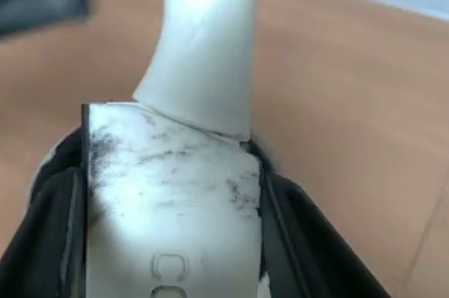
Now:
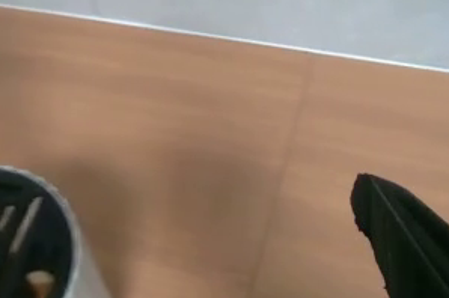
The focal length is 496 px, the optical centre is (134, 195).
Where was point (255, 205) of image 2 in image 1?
[416, 194]
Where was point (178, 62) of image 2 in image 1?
[344, 27]
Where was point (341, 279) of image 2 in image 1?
out of view
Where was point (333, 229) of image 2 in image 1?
out of view
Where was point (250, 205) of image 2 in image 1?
[411, 193]
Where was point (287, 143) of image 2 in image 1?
out of view
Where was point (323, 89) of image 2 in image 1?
out of view
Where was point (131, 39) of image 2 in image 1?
out of view
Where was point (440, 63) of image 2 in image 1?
out of view
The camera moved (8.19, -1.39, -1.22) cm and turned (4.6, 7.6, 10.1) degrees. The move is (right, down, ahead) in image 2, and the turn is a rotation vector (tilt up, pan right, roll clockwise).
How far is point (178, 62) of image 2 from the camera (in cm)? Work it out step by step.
Match in image 1: (344, 27)
Lens distortion: small
With the camera's turn undone = (344, 27) rotated by (-4.6, -7.6, -10.1) degrees = (240, 50)
Disparity in x = 240 - 178 = 62 px
Pixels from centre = 240 - 134 = 106 px
Depth = (focal length * move right - pixels from centre * move ahead) / disparity = (496 * 8.19 - 106 * (-1.22)) / 62 = (4062.24 - (-129.32)) / 62 = 4191.56 / 62 = 67.6 cm
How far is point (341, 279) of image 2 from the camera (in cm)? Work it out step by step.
Match in image 1: out of view, so can't triangulate
Depth by eye ~ 47.3 cm
